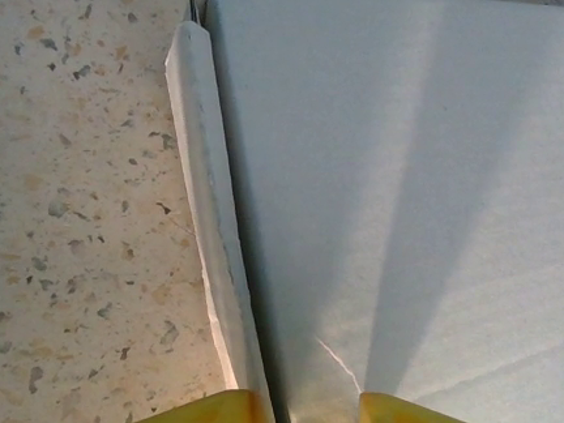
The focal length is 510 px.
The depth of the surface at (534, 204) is 0.123m.
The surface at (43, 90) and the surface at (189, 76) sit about 0.035m from each other.
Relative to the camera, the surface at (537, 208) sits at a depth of 0.123m.
